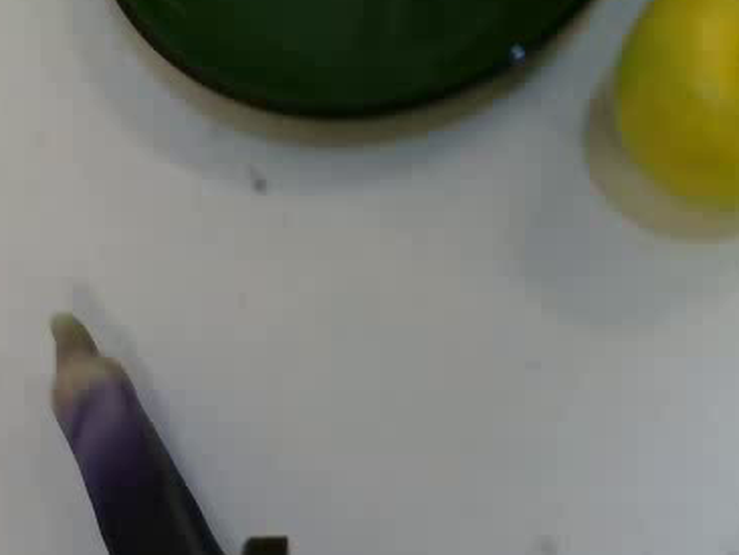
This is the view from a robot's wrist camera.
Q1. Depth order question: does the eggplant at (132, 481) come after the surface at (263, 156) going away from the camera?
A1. no

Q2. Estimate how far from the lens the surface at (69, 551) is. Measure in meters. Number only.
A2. 0.463

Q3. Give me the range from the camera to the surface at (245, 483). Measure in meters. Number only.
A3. 0.456

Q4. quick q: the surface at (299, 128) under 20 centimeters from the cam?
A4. no

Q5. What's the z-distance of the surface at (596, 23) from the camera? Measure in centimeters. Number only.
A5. 47.8

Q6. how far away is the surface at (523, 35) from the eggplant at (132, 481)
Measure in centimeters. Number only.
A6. 21.6

